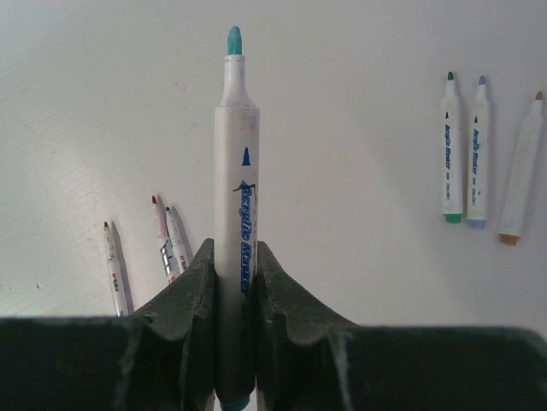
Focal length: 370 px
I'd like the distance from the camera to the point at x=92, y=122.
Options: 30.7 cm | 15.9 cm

30.7 cm

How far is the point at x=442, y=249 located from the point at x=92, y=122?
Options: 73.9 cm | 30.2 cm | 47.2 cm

30.2 cm

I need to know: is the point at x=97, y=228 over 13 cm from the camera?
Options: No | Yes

Yes

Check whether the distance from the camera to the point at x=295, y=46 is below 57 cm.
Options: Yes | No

Yes

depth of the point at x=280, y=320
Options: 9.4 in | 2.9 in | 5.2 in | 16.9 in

2.9 in

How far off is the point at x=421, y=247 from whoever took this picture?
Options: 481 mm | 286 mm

286 mm

